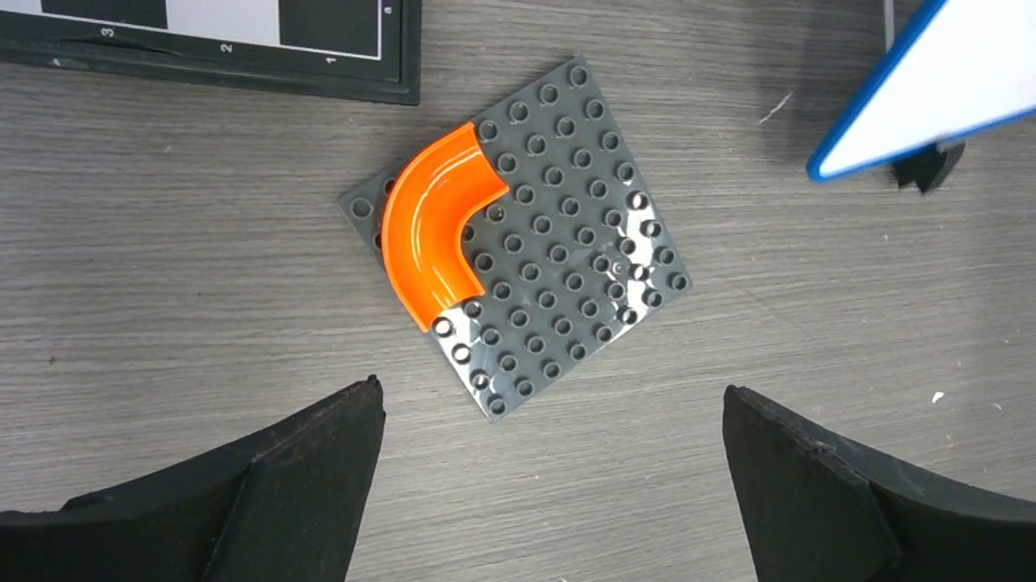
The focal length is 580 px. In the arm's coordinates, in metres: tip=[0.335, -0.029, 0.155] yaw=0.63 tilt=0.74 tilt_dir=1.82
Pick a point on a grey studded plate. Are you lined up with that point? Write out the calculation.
Grey studded plate: at (570, 253)
Spot straight below the gripper: (465, 311)
Error right in the image ≈ 0.053 m
Error up in the image ≈ 0.025 m
Image right, in the arm's axes = (cos(yaw), sin(yaw)) = (cos(0.63), sin(0.63)) = (0.808, 0.589)
Image up, in the arm's axes = (-sin(yaw), cos(yaw)) = (-0.589, 0.808)
Move = error right × image right + error up × image up = 0.053 × (0.808, 0.589) + 0.025 × (-0.589, 0.808) = (0.028, 0.051) m
Target = tip + move = (0.335, -0.029) + (0.028, 0.051) = (0.363, 0.022) m
Distance to move = √(0.028² + 0.051²) = 0.058 m
Lined up (within 0.02 m)? 0.058 ≥ 0.02, so no
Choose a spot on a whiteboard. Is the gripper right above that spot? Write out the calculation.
Whiteboard: at (952, 83)
Spot straight below the gripper: (465, 311)
Error right in the image ≈ 0.225 m
Error up in the image ≈ 0.105 m
Image right, in the arm's axes = (cos(yaw), sin(yaw)) = (cos(0.63), sin(0.63)) = (0.808, 0.589)
Image up, in the arm's axes = (-sin(yaw), cos(yaw)) = (-0.589, 0.808)
Move = error right × image right + error up × image up = 0.225 × (0.808, 0.589) + 0.105 × (-0.589, 0.808) = (0.120, 0.217) m
Target = tip + move = (0.335, -0.029) + (0.120, 0.217) = (0.455, 0.188) m
Distance to move = √(0.120² + 0.217²) = 0.248 m
Lined up (within 0.02 m)? 0.248 ≥ 0.02, so no
